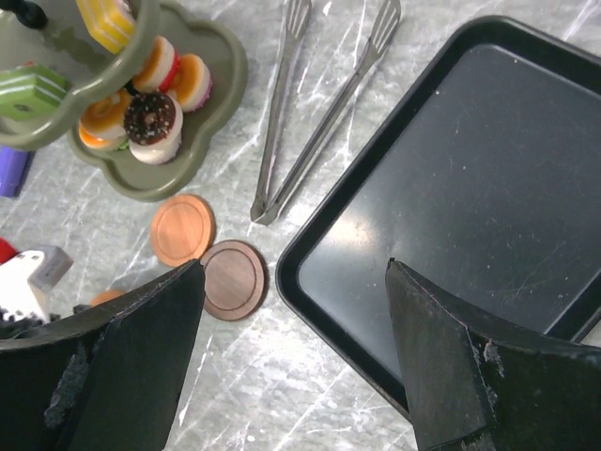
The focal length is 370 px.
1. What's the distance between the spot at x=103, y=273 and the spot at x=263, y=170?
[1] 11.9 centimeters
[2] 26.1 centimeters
2
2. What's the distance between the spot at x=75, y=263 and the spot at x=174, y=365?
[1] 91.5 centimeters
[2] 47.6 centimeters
2
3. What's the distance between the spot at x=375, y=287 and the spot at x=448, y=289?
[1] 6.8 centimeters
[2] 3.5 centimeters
1
